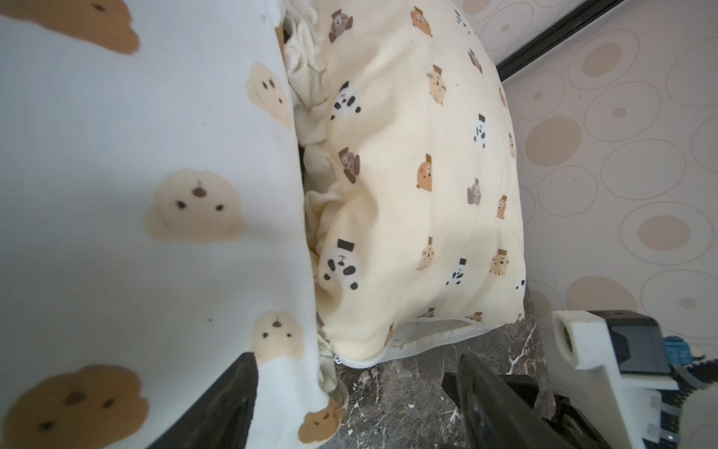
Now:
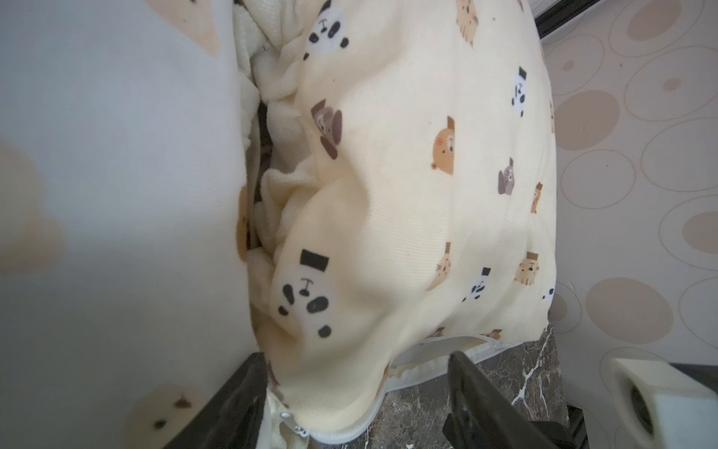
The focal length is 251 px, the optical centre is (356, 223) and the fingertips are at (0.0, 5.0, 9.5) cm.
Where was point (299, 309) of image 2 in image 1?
[338, 273]
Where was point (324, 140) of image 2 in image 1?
[346, 172]
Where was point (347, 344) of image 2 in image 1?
[367, 295]
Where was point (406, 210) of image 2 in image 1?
[400, 215]
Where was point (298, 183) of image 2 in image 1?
[330, 199]
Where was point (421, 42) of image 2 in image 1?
[407, 109]
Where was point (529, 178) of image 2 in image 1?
[493, 192]
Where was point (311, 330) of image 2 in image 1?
[346, 285]
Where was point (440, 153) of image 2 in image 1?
[422, 177]
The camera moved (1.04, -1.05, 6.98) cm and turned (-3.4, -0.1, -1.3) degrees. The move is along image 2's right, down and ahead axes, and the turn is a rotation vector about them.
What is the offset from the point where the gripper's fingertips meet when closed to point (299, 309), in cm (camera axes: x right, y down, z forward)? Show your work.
Same point in image 1: (338, 273)
Lens distortion: small
Corrected for the turn = (338, 273) rotated by (3.4, 0.1, 1.3) degrees = (338, 257)
Disparity in y = 257 - 309 = -52 px
Pixels from centre = 257 - 223 = 34 px
Depth = (focal length * move down - pixels from centre * move ahead) / disparity = (251 * (-1.05) - 34 * 6.98) / (-52) = (-263.55 - 237.32) / (-52) = -500.87 / (-52) = 9.6 cm
Right of the camera ≈ -2.2 cm
Down from the camera ≈ 3.1 cm
Offset = (right, down, depth) - fingertips = (-2.2, 3.1, 9.6) - (0.0, 5.0, 9.5) = (-2.2, -1.9, 0.1) cm
Between the fingers? maybe
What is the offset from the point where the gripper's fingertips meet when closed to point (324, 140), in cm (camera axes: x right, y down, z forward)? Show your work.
Same point in image 1: (346, 172)
Lens distortion: small
Corrected for the turn = (346, 172) rotated by (3.4, 0.1, 1.3) degrees = (348, 156)
Disparity in x = 348 - 324 = 24 px
Pixels from centre = 348 - 356 = -8 px
Depth = (focal length * move right - pixels from centre * move ahead) / disparity = (251 * 1.04 - (-8) * 6.98) / 24 = (261.04 - (-55.84)) / 24 = 316.88 / 24 = 13.2 cm
Right of the camera ≈ -1.7 cm
Down from the camera ≈ -4.1 cm
Offset = (right, down, depth) - fingertips = (-1.7, -4.1, 13.2) - (0.0, 5.0, 9.5) = (-1.7, -9.1, 3.7) cm
Between the fingers? no
